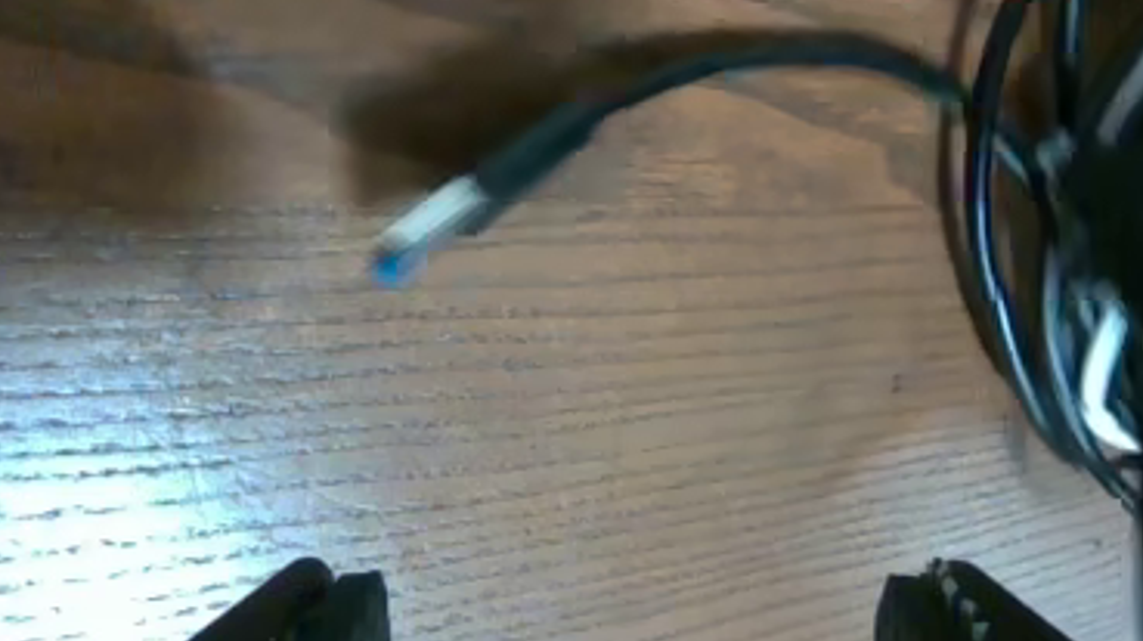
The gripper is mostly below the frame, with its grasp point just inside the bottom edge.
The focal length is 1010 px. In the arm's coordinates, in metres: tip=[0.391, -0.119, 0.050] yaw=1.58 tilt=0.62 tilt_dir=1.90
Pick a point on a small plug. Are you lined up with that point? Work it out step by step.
Small plug: pixel (435, 224)
Going straight down, the gripper lands at: (390, 409)
Offset right in the image ≈ 0.008 m
Offset up in the image ≈ 0.026 m
Image right, in the arm's axes = (cos(yaw), sin(yaw)) = (cos(1.58), sin(1.58)) = (-0.009, 1.000)
Image up, in the arm's axes = (-sin(yaw), cos(yaw)) = (-1.000, -0.009)
Move = offset right · image right + offset up · image up = 0.008 · (-0.009, 1.000) + 0.026 · (-1.000, -0.009) = (-0.026, 0.008) m
New position = tip + move = (0.391, -0.119) + (-0.026, 0.008) = (0.365, -0.111) m
Distance to move = √((-0.026)² + 0.008²) = 0.027 m
Lined up (within 0.02 m)? 0.027 ≥ 0.02, so no
